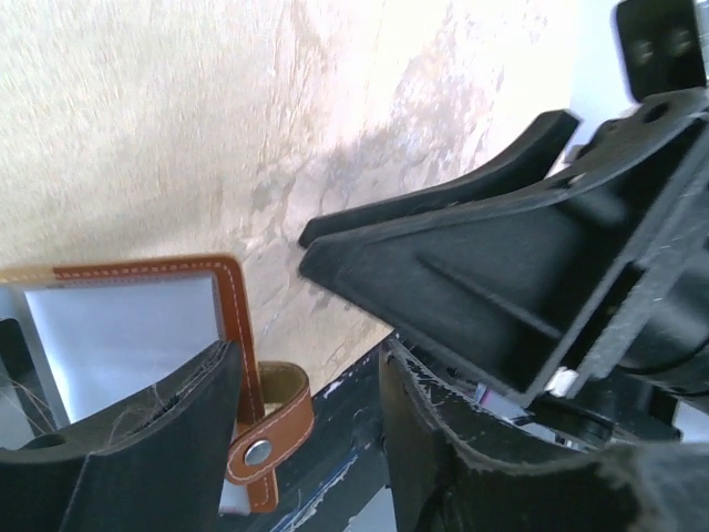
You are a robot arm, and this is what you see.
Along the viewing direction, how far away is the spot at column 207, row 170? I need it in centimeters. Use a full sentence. The spot at column 207, row 170 lies at roughly 19.3cm from the camera.
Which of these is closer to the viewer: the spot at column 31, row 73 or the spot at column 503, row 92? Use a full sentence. Between the spot at column 503, row 92 and the spot at column 31, row 73, the nearer to the camera turns out to be the spot at column 31, row 73.
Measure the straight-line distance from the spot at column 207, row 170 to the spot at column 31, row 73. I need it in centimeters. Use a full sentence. Taking depth into account, the spot at column 207, row 170 and the spot at column 31, row 73 are 6.9cm apart.
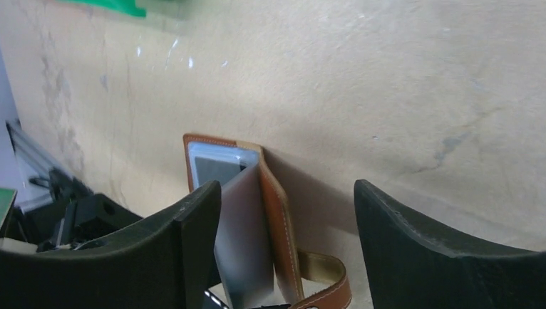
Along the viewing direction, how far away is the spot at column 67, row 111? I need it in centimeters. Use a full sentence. The spot at column 67, row 111 lies at roughly 42.5cm from the camera.
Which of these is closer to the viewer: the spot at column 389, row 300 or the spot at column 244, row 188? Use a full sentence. Between the spot at column 244, row 188 and the spot at column 389, row 300, the nearer to the camera turns out to be the spot at column 389, row 300.
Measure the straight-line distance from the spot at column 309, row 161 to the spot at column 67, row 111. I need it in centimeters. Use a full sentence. Taking depth into account, the spot at column 309, row 161 and the spot at column 67, row 111 are 38.1cm apart.
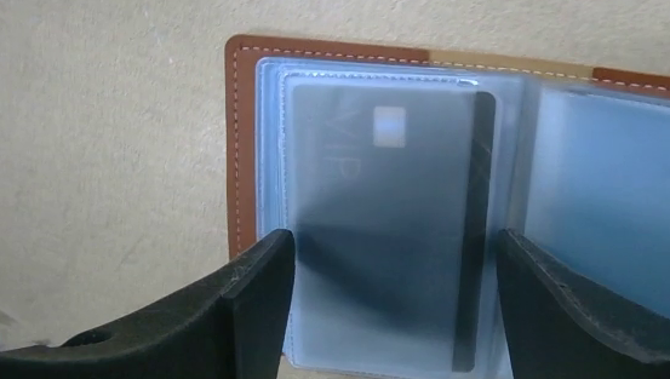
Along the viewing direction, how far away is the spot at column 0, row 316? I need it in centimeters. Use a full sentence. The spot at column 0, row 316 lies at roughly 22.5cm from the camera.
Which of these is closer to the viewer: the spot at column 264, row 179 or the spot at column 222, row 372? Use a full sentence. Between the spot at column 222, row 372 and the spot at column 264, row 179, the nearer to the camera turns out to be the spot at column 222, row 372.
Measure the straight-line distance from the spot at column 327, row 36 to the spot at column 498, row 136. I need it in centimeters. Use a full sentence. Taking depth into account, the spot at column 327, row 36 and the spot at column 498, row 136 are 5.5cm apart.
